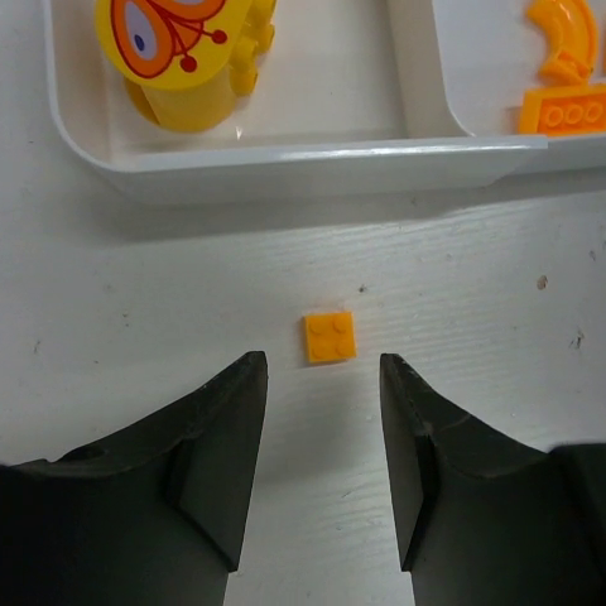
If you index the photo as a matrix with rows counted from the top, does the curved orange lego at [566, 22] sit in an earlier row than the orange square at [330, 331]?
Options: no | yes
yes
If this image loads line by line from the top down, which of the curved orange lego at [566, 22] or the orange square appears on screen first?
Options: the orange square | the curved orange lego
the curved orange lego
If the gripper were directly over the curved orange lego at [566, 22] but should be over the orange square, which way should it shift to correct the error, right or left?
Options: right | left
left
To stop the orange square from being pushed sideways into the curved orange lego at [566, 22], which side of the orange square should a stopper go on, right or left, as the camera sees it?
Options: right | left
right
